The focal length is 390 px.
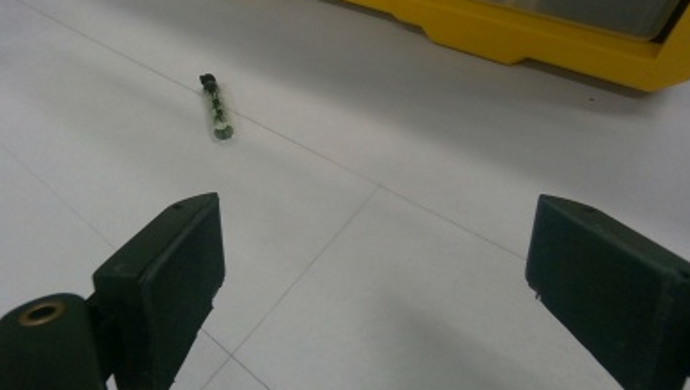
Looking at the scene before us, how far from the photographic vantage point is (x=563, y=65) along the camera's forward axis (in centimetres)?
20.5

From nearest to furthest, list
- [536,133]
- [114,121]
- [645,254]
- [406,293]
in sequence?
[645,254] → [406,293] → [536,133] → [114,121]

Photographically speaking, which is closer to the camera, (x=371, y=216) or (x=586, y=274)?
(x=586, y=274)

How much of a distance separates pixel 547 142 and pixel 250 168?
14.5 centimetres

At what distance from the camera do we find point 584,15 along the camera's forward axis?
19.6 cm

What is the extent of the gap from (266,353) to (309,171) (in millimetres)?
86

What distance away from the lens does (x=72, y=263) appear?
167mm

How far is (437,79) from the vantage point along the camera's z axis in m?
0.224

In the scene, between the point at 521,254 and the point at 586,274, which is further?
the point at 521,254

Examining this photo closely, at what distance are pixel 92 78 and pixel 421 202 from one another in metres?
0.230

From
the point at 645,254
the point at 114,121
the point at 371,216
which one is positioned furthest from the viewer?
the point at 114,121

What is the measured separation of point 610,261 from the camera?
0.245ft

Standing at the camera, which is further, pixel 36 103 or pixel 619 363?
pixel 36 103

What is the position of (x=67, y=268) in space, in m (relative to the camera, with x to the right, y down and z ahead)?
(-0.120, 0.032, 0.165)

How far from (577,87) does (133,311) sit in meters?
0.232

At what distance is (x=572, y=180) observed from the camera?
175mm

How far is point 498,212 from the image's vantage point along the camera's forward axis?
16.8 cm

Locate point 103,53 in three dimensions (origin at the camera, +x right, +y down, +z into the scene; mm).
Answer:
(-170, -100, 271)

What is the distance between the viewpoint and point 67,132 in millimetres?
221

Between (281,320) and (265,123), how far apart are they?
11.2 centimetres

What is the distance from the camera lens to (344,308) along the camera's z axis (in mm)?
147

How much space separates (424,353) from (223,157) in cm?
13.3

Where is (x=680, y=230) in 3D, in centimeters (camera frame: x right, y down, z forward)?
(13.4, 1.4, 15.7)
